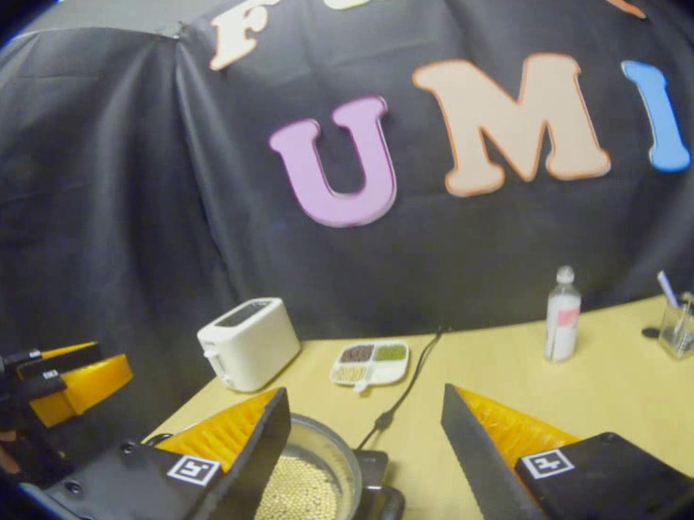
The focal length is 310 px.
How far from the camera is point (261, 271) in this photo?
31.28 inches

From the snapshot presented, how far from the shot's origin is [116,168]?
1.927 ft

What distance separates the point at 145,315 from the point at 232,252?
320mm

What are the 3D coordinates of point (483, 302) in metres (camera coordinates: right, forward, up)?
(0.306, 0.624, -0.108)

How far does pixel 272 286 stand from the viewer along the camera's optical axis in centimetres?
79.7

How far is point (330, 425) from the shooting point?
426mm

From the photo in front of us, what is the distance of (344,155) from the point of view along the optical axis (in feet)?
2.031

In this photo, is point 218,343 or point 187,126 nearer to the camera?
point 218,343

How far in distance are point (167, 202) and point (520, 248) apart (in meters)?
0.913

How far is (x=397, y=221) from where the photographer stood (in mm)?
631

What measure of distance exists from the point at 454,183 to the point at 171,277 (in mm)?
733

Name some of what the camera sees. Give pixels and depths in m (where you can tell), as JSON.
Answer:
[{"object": "black cloth wall", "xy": [136, 205], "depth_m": 0.640}, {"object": "pot", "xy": [305, 500]}]

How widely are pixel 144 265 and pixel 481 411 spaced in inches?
30.30

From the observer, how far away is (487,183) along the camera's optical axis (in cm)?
54.0

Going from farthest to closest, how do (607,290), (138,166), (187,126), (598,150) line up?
1. (187,126)
2. (138,166)
3. (607,290)
4. (598,150)

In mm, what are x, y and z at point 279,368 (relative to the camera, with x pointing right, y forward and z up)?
(-150, 608, -266)

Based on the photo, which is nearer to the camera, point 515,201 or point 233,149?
point 515,201

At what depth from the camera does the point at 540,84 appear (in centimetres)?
42.1
